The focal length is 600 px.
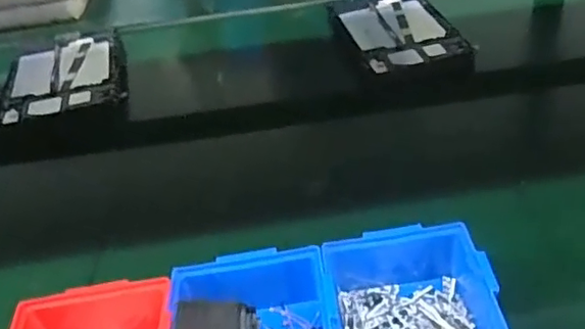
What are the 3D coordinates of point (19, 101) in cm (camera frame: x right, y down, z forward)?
(-36.7, -8.5, 84.6)

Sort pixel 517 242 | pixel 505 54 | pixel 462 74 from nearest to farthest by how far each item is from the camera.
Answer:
1. pixel 517 242
2. pixel 462 74
3. pixel 505 54

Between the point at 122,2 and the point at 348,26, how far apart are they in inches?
22.93

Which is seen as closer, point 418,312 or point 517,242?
point 418,312

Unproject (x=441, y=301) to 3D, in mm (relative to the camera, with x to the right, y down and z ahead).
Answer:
(127, 116, 499)

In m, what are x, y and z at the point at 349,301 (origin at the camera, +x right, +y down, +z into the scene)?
(0.049, 0.117, 0.508)

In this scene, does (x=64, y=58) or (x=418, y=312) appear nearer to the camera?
(x=418, y=312)

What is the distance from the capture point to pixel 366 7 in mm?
945

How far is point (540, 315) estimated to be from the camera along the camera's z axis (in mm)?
480

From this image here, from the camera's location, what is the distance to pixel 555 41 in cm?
109.6

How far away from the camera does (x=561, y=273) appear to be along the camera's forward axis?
19.39 inches

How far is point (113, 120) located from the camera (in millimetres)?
830

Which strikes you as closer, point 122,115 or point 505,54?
point 122,115

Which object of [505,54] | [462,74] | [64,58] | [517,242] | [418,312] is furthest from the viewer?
[505,54]

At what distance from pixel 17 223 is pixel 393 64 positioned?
572 mm

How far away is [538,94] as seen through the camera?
100.4 centimetres

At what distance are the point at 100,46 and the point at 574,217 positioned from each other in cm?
73.2

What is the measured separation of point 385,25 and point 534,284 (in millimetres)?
502

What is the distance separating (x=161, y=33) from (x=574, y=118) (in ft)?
2.36

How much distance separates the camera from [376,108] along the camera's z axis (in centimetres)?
79.6

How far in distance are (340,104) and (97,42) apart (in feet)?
1.34

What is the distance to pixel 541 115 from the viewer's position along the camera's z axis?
1008 millimetres

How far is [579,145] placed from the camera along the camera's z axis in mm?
969
